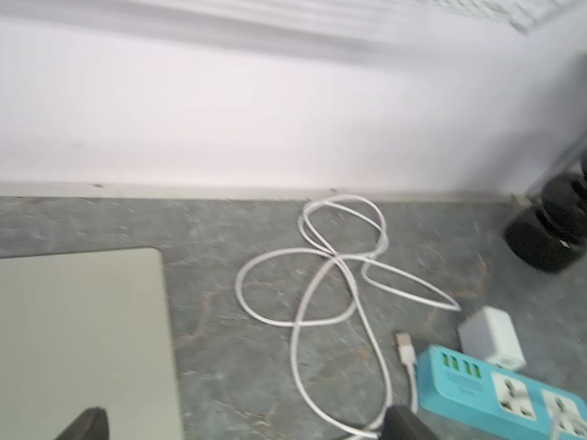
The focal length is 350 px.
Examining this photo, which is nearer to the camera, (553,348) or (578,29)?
(553,348)

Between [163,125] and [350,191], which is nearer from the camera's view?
[163,125]

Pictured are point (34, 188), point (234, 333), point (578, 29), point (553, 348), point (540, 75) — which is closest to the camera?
point (234, 333)

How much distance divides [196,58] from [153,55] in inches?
1.78

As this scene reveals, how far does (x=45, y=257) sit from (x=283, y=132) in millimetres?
312

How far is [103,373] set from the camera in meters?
0.256

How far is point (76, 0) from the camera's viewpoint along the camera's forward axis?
0.288 metres

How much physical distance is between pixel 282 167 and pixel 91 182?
10.13 inches

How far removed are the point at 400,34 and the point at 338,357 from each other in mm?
347

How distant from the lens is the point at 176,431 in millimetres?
252

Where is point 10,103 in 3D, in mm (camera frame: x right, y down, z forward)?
(-286, -112, 312)

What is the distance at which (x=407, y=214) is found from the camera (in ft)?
1.827

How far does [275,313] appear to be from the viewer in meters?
0.364

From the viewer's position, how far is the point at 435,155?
23.38 inches

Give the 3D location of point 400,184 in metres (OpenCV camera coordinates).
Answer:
(0.171, -0.054, 0.614)

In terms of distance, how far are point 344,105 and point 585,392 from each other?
0.409m

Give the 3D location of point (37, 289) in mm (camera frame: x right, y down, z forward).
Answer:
(-230, 59, 278)

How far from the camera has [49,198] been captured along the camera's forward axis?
359 millimetres

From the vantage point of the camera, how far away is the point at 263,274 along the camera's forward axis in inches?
15.40

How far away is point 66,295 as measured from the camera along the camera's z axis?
284mm

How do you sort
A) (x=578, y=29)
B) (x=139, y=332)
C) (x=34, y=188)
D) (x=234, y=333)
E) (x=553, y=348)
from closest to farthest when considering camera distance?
(x=139, y=332) < (x=234, y=333) < (x=34, y=188) < (x=553, y=348) < (x=578, y=29)

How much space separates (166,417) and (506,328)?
340 millimetres

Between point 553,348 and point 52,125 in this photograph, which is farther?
point 553,348
